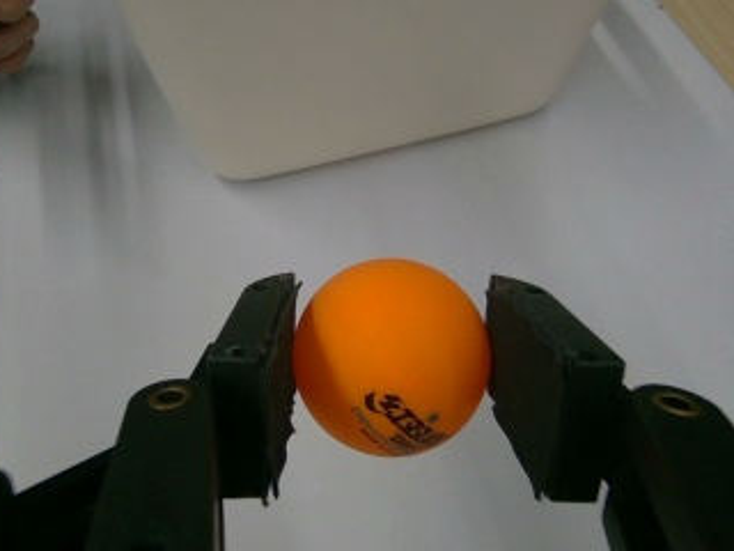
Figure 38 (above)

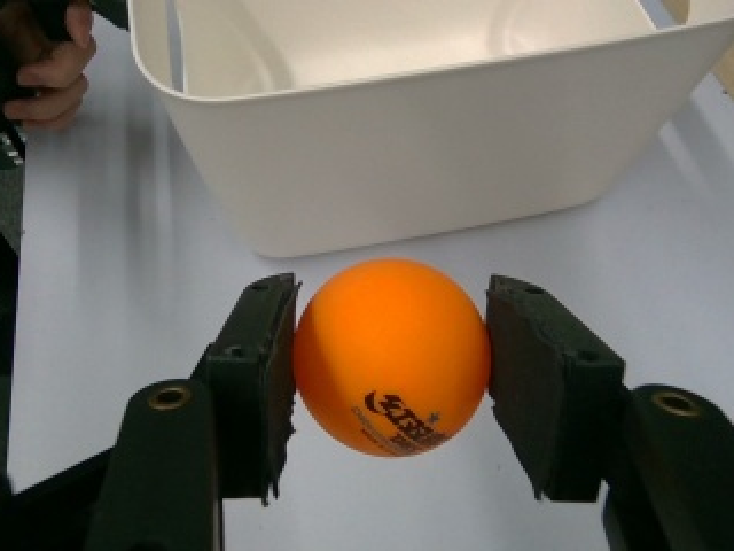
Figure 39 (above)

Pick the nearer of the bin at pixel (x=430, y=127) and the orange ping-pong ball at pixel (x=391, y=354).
Should be the orange ping-pong ball.
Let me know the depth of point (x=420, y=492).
Roughly 25.6 centimeters from the viewpoint.
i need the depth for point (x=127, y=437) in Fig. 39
Estimated at 5.9 centimeters.
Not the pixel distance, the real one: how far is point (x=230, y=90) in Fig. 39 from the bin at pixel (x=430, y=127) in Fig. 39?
Approximately 18.5 centimeters.
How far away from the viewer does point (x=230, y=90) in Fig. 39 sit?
It's about 33.6 centimeters away.
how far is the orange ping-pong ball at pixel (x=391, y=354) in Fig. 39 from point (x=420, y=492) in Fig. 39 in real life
roughly 20.2 centimeters
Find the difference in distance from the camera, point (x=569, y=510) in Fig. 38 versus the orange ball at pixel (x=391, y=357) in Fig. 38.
I'd say 16.0 centimeters.
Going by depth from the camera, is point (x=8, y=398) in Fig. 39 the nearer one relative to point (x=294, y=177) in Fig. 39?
no
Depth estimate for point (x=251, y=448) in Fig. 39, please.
I'd say 7.4 centimeters.
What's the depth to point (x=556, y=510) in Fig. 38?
I'd estimate 24.1 centimeters.
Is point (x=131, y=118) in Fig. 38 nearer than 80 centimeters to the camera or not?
yes
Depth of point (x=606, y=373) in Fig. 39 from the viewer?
Depth: 7.0 centimeters.
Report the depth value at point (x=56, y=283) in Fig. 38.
28.5 centimeters, roughly.
